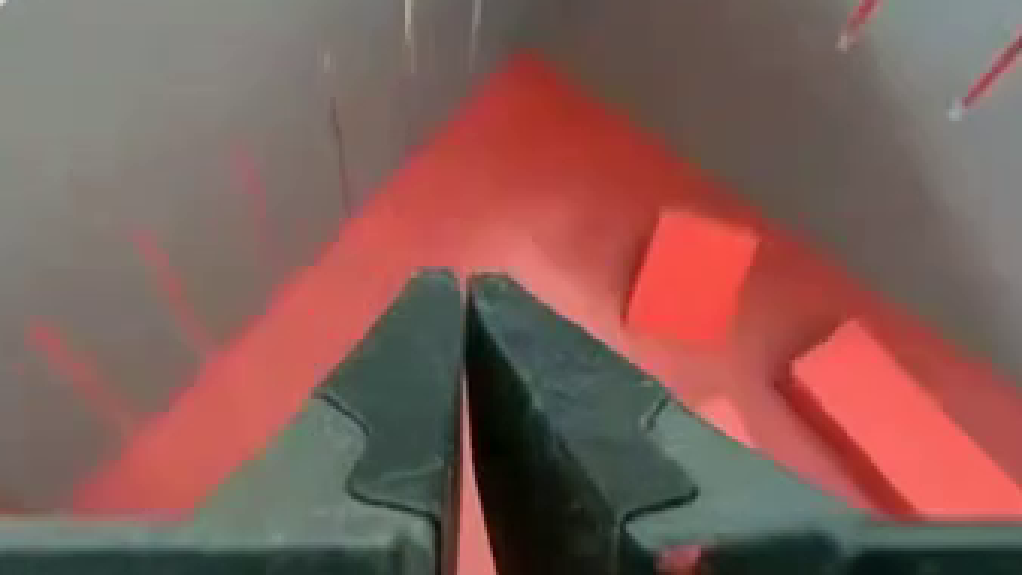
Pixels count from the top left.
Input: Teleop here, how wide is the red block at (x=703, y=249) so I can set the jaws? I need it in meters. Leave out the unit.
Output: 0.030
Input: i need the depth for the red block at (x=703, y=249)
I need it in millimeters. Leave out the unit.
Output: 298
